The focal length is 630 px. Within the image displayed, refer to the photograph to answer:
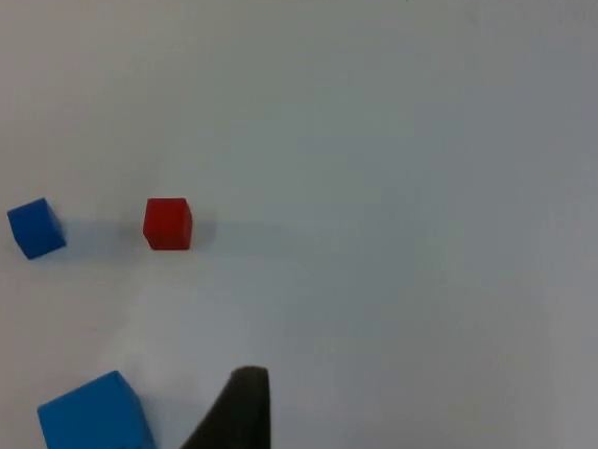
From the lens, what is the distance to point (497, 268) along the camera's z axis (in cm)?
46.0

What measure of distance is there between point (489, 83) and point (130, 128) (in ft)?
1.036

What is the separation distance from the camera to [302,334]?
0.437m

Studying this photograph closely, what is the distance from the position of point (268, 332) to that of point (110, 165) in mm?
205

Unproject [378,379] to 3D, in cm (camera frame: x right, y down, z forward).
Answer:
(5.2, 10.2, 41.7)

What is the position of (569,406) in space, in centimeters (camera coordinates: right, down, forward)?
(17.0, 11.5, 40.2)

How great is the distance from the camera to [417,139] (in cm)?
53.3

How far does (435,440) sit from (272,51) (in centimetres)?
37.7

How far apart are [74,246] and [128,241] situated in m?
0.041

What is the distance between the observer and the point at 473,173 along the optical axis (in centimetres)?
51.0

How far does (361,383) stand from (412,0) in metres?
0.397

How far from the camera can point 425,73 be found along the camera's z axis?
576 millimetres

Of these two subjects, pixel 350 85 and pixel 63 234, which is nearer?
pixel 63 234

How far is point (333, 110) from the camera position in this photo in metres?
0.556

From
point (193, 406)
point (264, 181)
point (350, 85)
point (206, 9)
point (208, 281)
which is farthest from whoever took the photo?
point (206, 9)

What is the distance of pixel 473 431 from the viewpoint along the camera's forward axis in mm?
396

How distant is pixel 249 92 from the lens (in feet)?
1.876

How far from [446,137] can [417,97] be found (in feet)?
0.165

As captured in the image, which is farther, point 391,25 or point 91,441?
point 391,25

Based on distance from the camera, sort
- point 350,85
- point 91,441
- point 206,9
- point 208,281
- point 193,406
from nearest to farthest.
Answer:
1. point 91,441
2. point 193,406
3. point 208,281
4. point 350,85
5. point 206,9

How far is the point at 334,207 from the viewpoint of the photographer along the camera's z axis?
49.7 cm

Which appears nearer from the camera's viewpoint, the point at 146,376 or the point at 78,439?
the point at 78,439

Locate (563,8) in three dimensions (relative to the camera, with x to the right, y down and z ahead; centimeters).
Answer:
(25.2, -20.6, 61.8)
